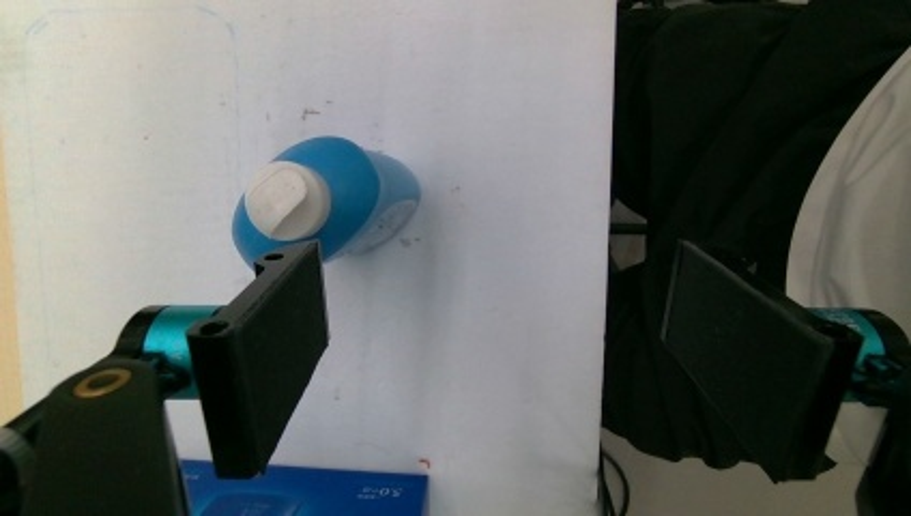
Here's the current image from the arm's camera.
Is the width of the white cap at <286, 198> under 10 millimeters?
a: No b: Yes
a
For horizontal centring in the photo, must the white cap at <286, 198> travel left or right?
a: left b: right
b
